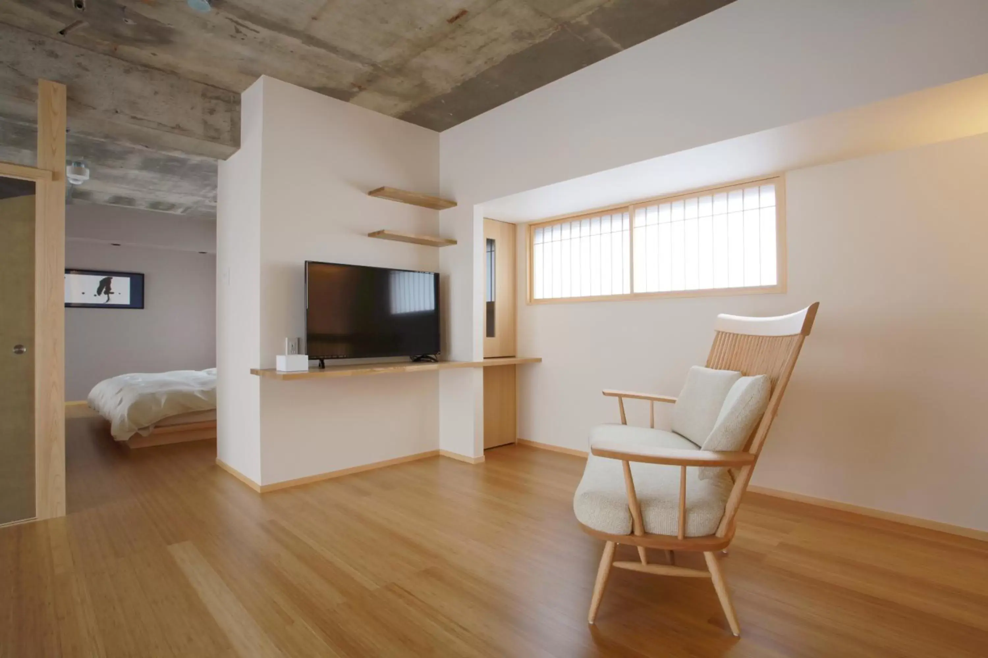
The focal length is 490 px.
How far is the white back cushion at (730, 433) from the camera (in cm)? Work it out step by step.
Edge pixels: (760, 375), (708, 479)
True size ≈ 40.9 cm
Apparent size = √((760 − 708)² + (479 − 375)²) = 116 px
Distance = focal length × true size / apparent size = 490 × 40.9 / 116 = 172.8 cm
